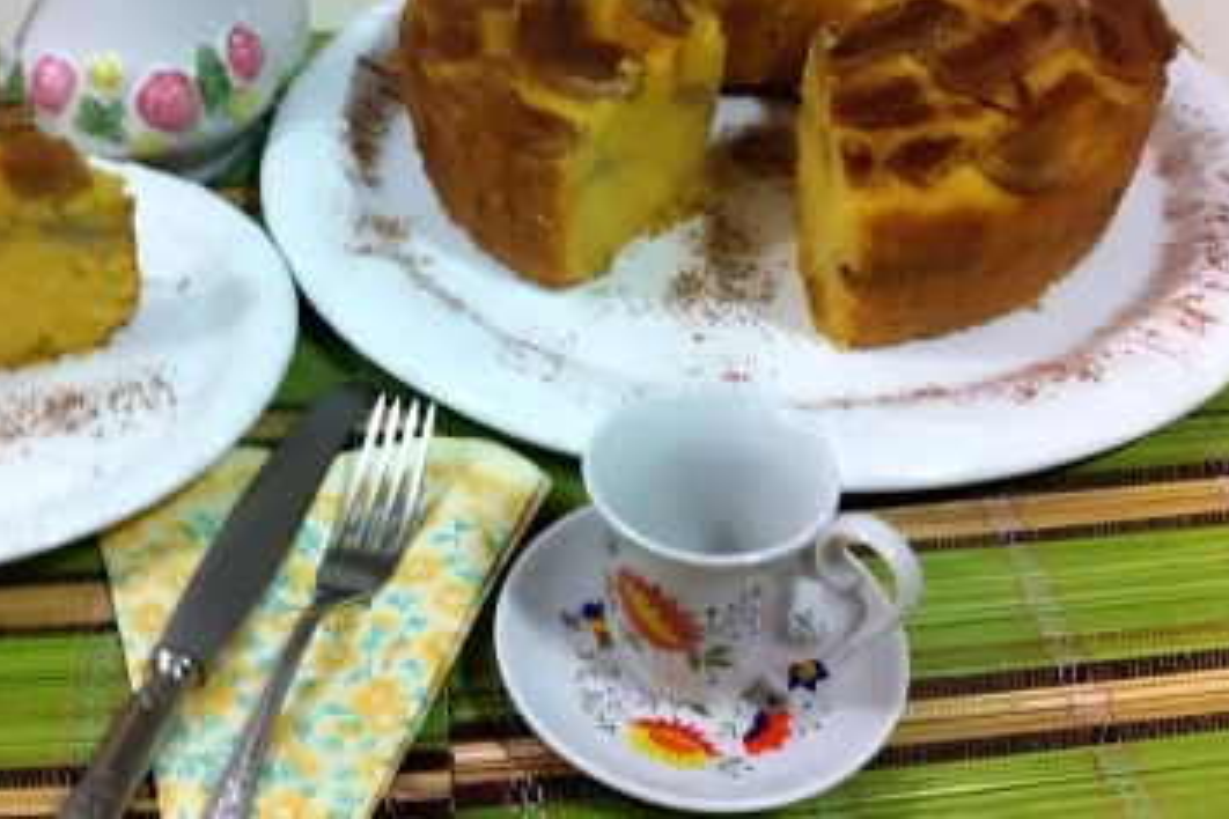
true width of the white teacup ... 6.7cm
